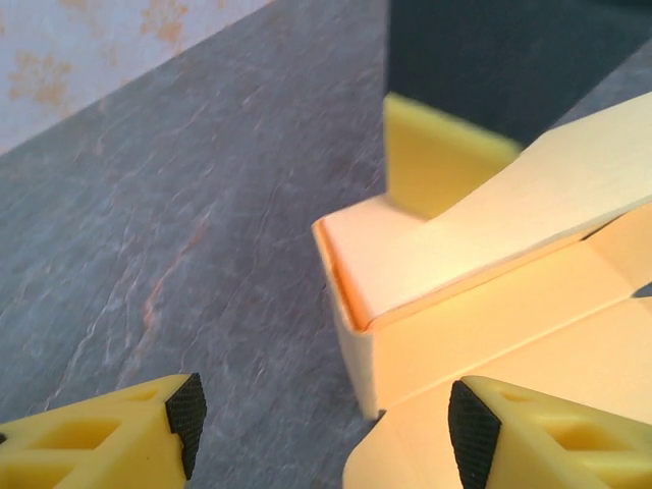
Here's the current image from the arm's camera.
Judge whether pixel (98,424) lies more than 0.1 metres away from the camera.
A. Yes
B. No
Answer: B
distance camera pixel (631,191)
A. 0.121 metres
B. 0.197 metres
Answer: A
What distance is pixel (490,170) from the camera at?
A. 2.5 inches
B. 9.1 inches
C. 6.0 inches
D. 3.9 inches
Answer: D
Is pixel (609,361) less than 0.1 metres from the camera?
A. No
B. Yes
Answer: A
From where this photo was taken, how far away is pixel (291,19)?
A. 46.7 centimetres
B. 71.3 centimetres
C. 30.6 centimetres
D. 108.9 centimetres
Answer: A
